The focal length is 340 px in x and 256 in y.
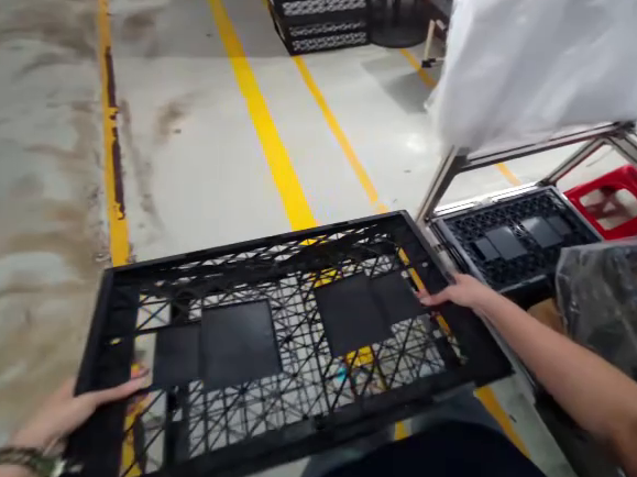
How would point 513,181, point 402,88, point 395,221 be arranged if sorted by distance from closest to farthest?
point 395,221 → point 513,181 → point 402,88

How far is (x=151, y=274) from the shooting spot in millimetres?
676

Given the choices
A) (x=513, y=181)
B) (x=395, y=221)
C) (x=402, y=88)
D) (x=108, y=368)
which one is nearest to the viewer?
(x=108, y=368)

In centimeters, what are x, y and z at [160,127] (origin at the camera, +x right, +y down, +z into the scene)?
(-78.0, -74.8, 183.0)

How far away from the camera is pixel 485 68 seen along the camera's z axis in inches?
16.59

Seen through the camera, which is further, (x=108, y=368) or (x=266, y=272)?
(x=266, y=272)

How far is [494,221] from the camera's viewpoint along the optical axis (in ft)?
3.850

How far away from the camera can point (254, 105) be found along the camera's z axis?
1.776 metres

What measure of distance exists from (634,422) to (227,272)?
608 mm

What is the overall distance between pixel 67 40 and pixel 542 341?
2.858 m

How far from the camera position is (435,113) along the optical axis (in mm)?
568

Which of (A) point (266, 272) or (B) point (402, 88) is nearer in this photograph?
(A) point (266, 272)

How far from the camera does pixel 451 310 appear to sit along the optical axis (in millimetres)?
536

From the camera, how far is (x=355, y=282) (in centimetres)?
64.7

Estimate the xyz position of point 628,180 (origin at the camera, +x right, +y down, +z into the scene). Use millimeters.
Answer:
(1059, -251, 977)

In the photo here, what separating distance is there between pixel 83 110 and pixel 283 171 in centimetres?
113.5

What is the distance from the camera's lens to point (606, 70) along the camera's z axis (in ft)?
1.534

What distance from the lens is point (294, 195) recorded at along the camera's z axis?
5.083 feet

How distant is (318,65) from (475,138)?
1679mm

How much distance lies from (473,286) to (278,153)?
1392 millimetres

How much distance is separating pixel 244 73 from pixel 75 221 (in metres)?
1.242

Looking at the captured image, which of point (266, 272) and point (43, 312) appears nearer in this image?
point (266, 272)

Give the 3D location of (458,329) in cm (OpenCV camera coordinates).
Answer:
(21.1, 18.1, 52.1)
